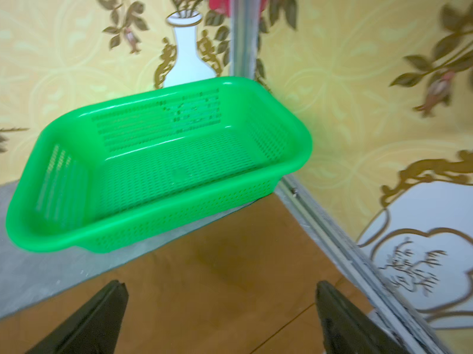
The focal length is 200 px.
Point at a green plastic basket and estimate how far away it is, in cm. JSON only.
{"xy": [142, 162], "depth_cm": 40.0}
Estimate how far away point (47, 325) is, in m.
0.232
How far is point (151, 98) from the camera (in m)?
0.374
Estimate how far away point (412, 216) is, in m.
0.236
